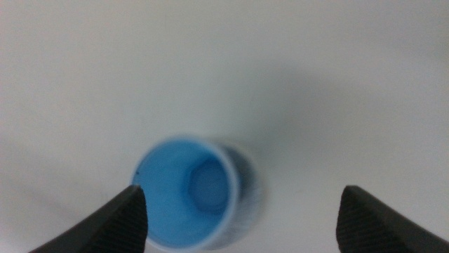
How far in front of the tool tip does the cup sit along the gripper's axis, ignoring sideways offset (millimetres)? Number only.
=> 136
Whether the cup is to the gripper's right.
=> Nope.
